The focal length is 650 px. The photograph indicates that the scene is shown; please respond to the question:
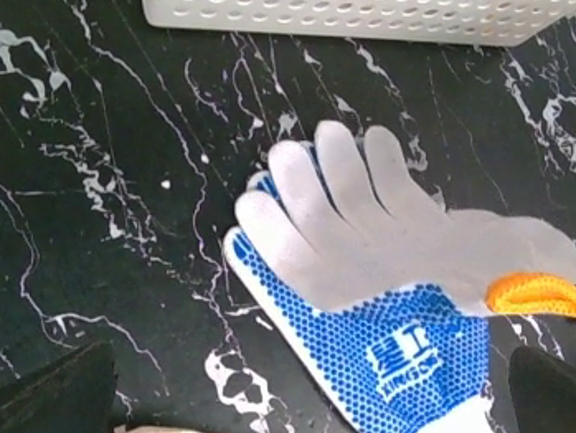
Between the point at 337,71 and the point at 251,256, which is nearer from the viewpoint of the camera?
the point at 251,256

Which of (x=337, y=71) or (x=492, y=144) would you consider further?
(x=492, y=144)

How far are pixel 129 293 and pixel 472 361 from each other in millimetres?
204

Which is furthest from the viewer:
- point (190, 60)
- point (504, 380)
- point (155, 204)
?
point (504, 380)

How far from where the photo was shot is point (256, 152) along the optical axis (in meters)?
0.371

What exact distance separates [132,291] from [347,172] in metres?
0.137

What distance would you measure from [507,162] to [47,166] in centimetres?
29.6

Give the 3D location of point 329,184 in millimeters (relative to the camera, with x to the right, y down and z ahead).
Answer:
(24, -18, 368)

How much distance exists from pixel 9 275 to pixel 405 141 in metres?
0.244

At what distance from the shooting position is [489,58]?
46.4cm

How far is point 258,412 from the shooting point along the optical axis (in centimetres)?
33.2

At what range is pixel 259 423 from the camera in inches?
13.01

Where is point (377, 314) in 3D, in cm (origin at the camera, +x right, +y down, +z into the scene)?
(5.1, 5.6, 36.6)

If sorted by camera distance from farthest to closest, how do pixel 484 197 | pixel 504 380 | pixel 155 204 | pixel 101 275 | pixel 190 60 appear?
pixel 484 197
pixel 504 380
pixel 190 60
pixel 155 204
pixel 101 275

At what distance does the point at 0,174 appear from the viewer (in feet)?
1.029

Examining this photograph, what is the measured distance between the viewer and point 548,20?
17.12 inches

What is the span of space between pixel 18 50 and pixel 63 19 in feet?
0.097

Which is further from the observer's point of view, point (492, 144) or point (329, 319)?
point (492, 144)

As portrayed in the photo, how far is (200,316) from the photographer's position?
333 millimetres

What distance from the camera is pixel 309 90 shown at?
39.6 cm

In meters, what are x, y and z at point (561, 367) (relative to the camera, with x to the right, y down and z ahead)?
(0.053, 0.029, 0.120)

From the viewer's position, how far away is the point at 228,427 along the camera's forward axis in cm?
32.4
